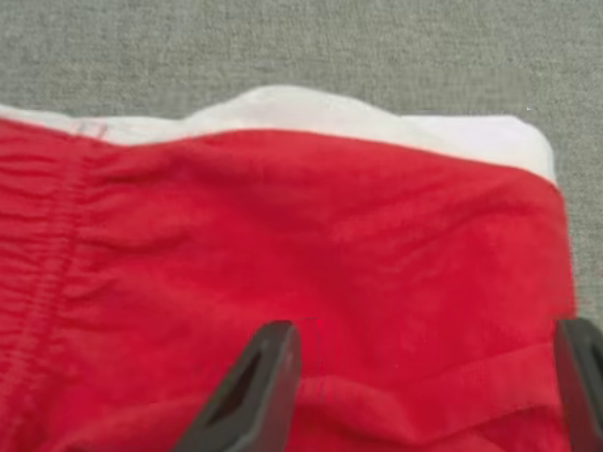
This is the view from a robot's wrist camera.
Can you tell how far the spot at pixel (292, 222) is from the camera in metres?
0.133 metres
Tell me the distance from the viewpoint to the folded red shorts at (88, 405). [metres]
0.118 metres
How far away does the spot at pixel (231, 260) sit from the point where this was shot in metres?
0.132 metres
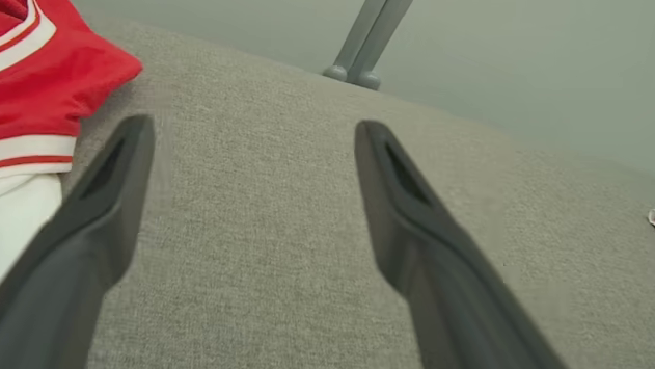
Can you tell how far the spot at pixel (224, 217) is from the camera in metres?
0.251 metres
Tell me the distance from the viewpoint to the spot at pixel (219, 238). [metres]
0.240 metres
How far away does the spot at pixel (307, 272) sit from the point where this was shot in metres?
0.252 metres
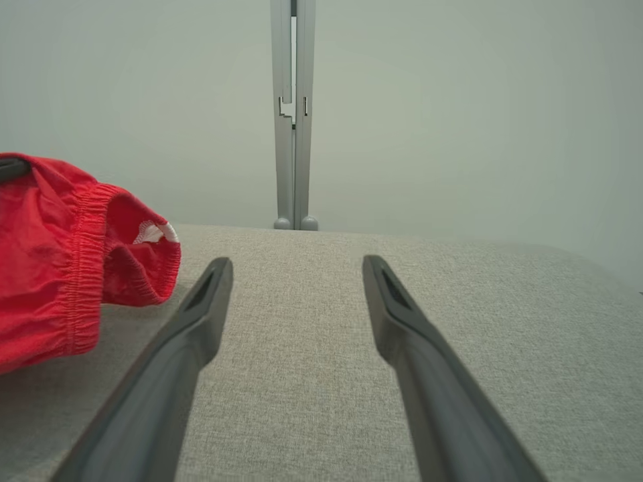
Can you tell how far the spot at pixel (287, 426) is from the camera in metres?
0.194 metres
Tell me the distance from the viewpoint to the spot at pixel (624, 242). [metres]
0.758 metres
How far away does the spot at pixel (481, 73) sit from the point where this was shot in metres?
0.582 metres
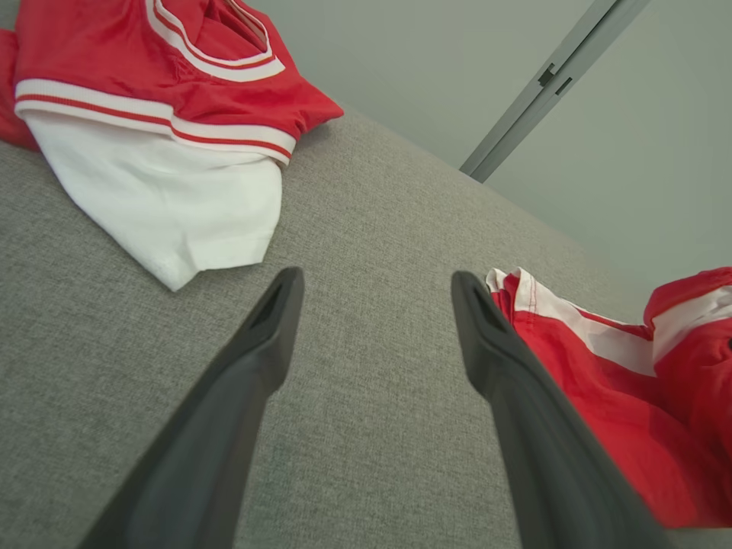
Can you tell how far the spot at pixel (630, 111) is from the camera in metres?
0.619 metres
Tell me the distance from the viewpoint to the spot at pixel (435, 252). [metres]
0.263 metres
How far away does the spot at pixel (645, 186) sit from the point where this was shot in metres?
0.710 metres
